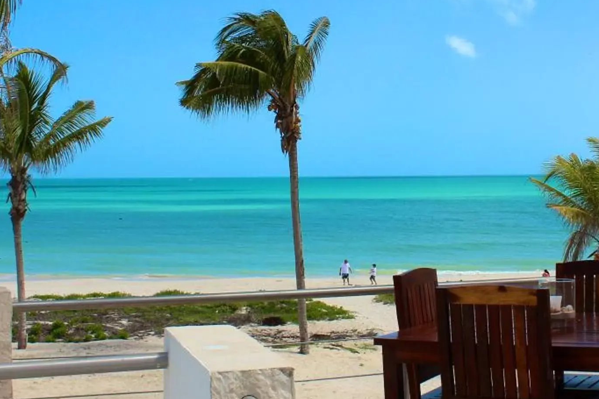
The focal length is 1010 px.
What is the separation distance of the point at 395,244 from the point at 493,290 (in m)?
54.7

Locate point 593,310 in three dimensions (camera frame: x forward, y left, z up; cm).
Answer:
(563, -166, -63)

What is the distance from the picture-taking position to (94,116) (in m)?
27.0

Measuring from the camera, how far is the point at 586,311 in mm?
5565

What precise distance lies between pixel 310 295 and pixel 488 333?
2.01m

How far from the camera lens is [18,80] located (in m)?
24.5

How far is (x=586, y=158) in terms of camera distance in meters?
21.9

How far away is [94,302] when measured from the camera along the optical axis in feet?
17.9

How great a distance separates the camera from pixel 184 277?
46.5m

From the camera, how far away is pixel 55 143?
25421 mm

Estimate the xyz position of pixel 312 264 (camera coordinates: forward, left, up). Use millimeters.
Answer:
(52594, -711, -3291)

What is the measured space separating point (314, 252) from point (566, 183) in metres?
36.8

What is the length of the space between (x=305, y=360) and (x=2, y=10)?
18.4m

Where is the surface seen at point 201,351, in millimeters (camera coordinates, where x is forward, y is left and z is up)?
(2518, 232, -363)

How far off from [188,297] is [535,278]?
2387mm

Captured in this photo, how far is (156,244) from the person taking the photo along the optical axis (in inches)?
2332

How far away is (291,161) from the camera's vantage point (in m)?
25.1

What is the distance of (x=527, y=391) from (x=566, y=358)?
227mm
